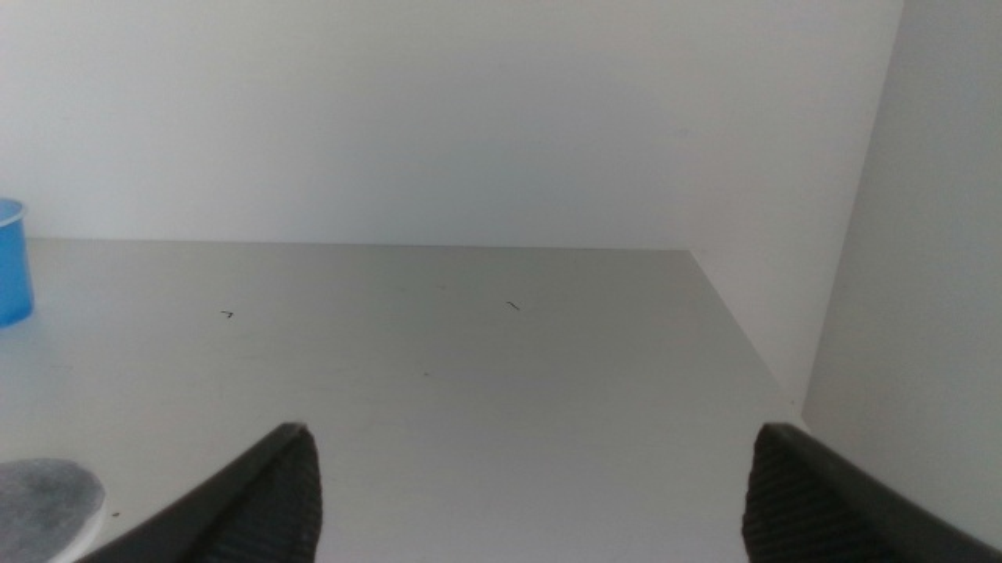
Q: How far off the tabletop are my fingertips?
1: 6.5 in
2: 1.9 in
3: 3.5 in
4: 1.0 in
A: 1
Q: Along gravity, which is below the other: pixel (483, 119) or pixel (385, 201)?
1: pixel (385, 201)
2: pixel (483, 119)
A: 1
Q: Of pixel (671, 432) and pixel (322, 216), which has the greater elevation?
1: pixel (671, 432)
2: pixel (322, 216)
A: 2
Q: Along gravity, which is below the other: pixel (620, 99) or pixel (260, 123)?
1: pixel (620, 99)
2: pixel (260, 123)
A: 2
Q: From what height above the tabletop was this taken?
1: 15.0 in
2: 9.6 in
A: 2
